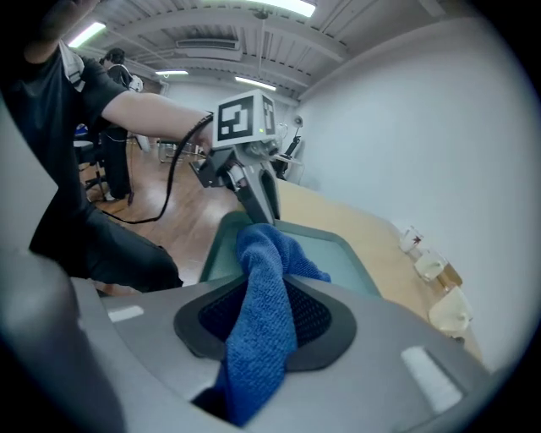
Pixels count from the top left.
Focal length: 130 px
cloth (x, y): (263,292)
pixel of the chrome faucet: Not in frame
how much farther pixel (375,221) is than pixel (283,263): 16.5 inches
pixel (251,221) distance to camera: 8.1 inches
